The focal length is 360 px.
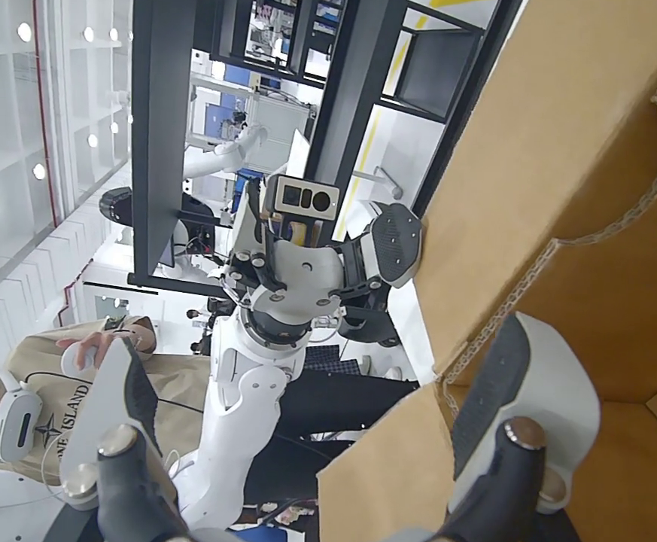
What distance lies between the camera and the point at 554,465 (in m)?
0.072

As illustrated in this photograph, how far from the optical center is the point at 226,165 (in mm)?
1542

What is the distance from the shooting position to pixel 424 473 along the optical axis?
0.539ft

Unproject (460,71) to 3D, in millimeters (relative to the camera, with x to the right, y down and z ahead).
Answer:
(518, -776, 1486)

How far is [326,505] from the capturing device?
0.729 ft

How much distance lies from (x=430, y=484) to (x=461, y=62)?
1695 millimetres

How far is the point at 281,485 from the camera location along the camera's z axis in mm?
751

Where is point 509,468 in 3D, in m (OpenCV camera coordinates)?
(0.034, 0.037, 0.064)

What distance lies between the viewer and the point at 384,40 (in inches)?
21.79

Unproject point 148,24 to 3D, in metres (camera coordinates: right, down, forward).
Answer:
(-0.247, -0.335, 0.510)

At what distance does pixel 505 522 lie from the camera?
5.8 cm

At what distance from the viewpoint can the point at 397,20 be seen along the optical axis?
54.2 cm

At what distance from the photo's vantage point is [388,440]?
0.196 metres

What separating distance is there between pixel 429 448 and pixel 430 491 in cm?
1.9

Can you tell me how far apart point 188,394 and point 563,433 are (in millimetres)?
832

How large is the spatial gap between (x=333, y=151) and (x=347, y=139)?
0.471 ft
